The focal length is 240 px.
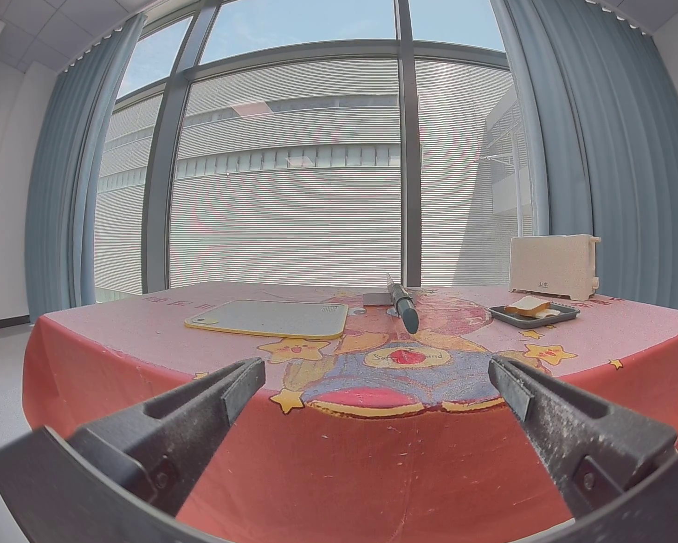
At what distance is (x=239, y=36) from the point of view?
114.8 cm

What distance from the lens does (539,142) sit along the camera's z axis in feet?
2.50

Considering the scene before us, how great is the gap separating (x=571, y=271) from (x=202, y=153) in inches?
69.04

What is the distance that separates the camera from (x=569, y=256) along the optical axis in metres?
0.44

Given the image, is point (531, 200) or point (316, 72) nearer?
point (531, 200)

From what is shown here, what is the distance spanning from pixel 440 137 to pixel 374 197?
0.44 meters

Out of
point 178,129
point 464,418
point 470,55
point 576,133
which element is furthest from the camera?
point 178,129

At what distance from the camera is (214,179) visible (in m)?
1.25

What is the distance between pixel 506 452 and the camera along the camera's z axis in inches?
6.38

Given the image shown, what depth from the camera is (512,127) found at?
0.91 metres

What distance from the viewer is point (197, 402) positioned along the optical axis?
6.6 cm

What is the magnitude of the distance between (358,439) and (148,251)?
61.52 inches

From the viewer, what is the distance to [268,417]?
191 mm

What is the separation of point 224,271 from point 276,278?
312mm

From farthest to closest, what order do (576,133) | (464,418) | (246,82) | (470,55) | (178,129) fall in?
(178,129), (246,82), (470,55), (576,133), (464,418)

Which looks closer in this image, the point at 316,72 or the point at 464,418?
the point at 464,418

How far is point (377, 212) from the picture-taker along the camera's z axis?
43.18 inches

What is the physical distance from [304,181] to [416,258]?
2.123 ft

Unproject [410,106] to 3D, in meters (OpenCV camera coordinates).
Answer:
(0.319, -0.771, 0.949)

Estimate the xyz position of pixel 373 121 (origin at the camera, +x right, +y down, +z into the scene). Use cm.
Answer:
(15.8, -73.2, 104.8)

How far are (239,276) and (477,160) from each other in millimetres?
1347

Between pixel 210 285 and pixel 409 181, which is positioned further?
pixel 409 181

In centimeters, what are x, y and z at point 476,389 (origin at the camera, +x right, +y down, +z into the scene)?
(11.8, 10.8, 18.5)
